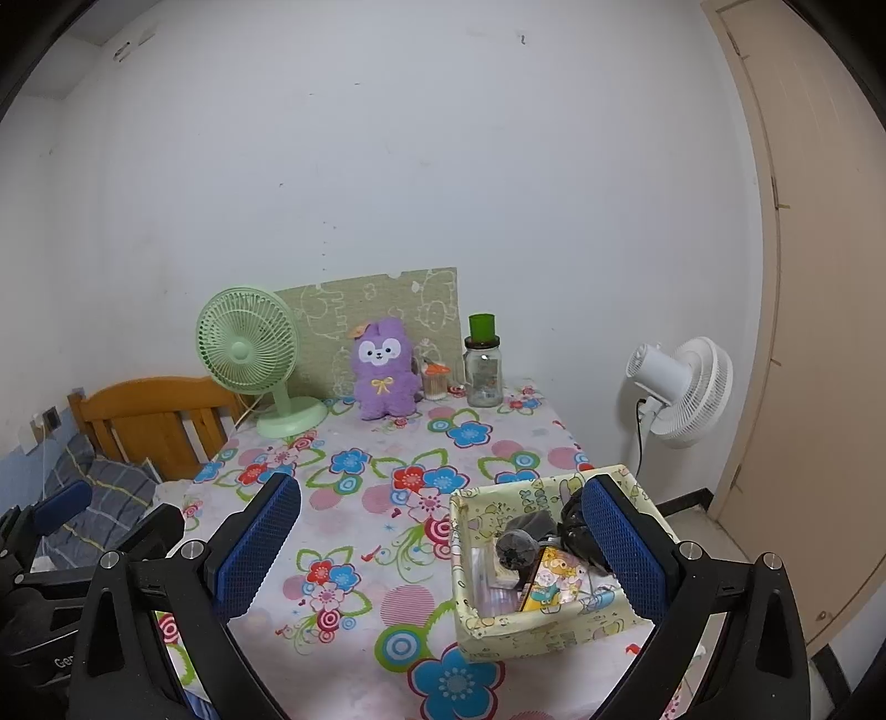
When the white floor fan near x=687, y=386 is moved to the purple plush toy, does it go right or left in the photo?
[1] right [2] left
[2] left
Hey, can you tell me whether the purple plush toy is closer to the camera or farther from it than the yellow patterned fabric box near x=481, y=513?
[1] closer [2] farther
[2] farther
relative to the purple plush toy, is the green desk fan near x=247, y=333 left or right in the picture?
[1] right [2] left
[2] left
